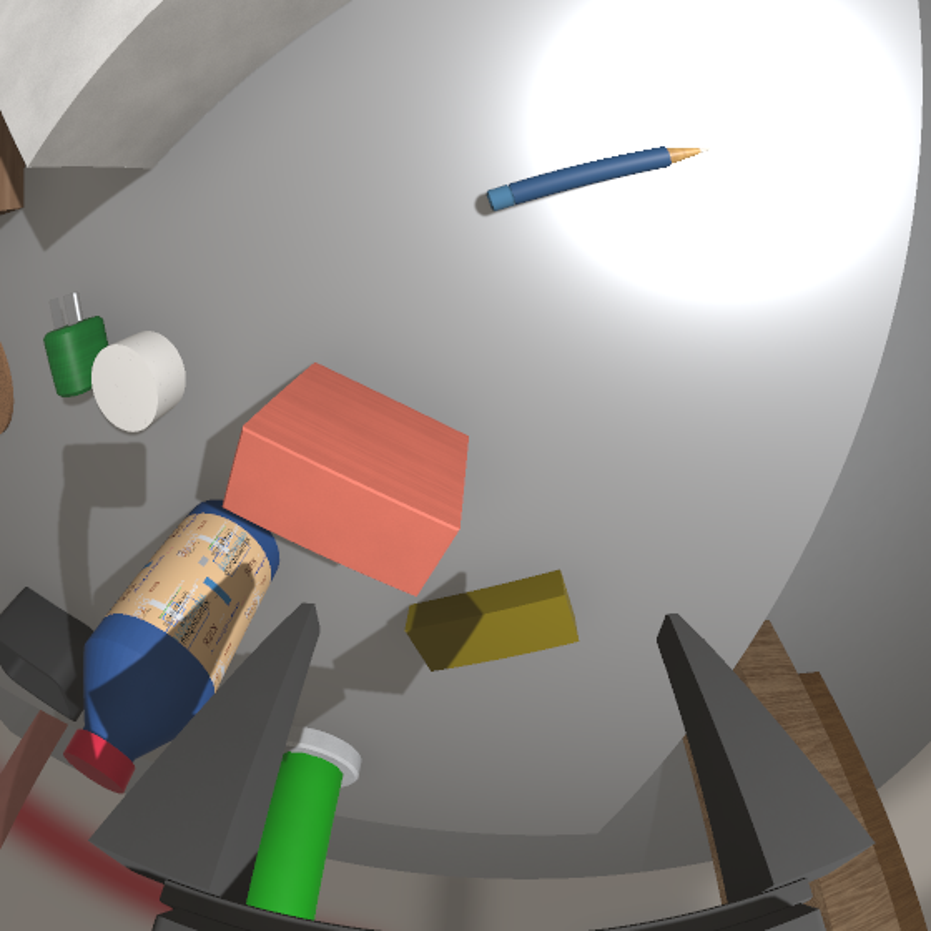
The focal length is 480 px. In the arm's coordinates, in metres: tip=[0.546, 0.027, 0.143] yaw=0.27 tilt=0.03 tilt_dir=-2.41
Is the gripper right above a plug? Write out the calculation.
Plug: pixel (73, 346)
Where the gripper would land: (492, 463)
Error right in the picture ≈ -0.211 m
Error up in the picture ≈ 0.069 m
Picture right, in the arm's axes = (cos(yaw), sin(yaw)) = (cos(0.27), sin(0.27)) = (0.964, 0.267)
Picture up, in the arm's axes = (-sin(yaw), cos(yaw)) = (-0.267, 0.964)
Move = error right · picture right + error up · picture up = -0.211 · (0.964, 0.267) + 0.069 · (-0.267, 0.964) = (-0.222, 0.010) m
New position = tip + move = (0.546, 0.027) + (-0.222, 0.010) = (0.324, 0.037) m
Length of the move = √((-0.222)² + 0.010²) = 0.222 m
Lined up (within 0.02 m)? 0.222 ≥ 0.02, so no
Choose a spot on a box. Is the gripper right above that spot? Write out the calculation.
Box: pixel (351, 477)
Where the gripper would land: (492, 463)
Error right in the picture ≈ -0.049 m
Error up in the picture ≈ 0.031 m, ignoring height (the point only appears below the landing spot because of the viewpoint)
Picture right, in the arm's axes = (cos(yaw), sin(yaw)) = (cos(0.27), sin(0.27)) = (0.964, 0.267)
Picture up, in the arm's axes = (-sin(yaw), cos(yaw)) = (-0.267, 0.964)
Move = error right · picture right + error up · picture up = -0.049 · (0.964, 0.267) + 0.031 · (-0.267, 0.964) = (-0.056, 0.017) m
New position = tip + move = (0.546, 0.027) + (-0.056, 0.017) = (0.490, 0.044) m
Length of the move = √((-0.056)² + 0.017²) = 0.059 m
Lined up (within 0.02 m)? 0.059 ≥ 0.02, so no
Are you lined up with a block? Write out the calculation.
Block: pixel (492, 622)
Where the gripper would land: (492, 463)
Error right in the picture ≈ 0.006 m
Error up in the picture ≈ -0.089 m
Picture right, in the arm's axes = (cos(yaw), sin(yaw)) = (cos(0.27), sin(0.27)) = (0.964, 0.267)
Picture up, in the arm's axes = (-sin(yaw), cos(yaw)) = (-0.267, 0.964)
Move = error right · picture right + error up · picture up = 0.006 · (0.964, 0.267) + (-0.089) · (-0.267, 0.964) = (0.030, -0.084) m
New position = tip + move = (0.546, 0.027) + (0.030, -0.084) = (0.576, -0.057) m
Length of the move = √(0.030² + (-0.084)²) = 0.089 m
Lined up (within 0.02 m)? 0.089 ≥ 0.02, so no
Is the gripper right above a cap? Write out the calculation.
Cap: pixel (138, 379)
Where the gripper would land: (492, 463)
Error right in the picture ≈ -0.172 m
Error up in the picture ≈ 0.049 m
Picture right, in the arm's axes = (cos(yaw), sin(yaw)) = (cos(0.27), sin(0.27)) = (0.964, 0.267)
Picture up, in the arm's axes = (-sin(yaw), cos(yaw)) = (-0.267, 0.964)
Move = error right · picture right + error up · picture up = -0.172 · (0.964, 0.267) + 0.049 · (-0.267, 0.964) = (-0.179, 0.001) m
New position = tip + move = (0.546, 0.027) + (-0.179, 0.001) = (0.367, 0.028) m
Length of the move = √((-0.179)² + 0.001²) = 0.179 m
Lined up (within 0.02 m)? 0.179 ≥ 0.02, so no
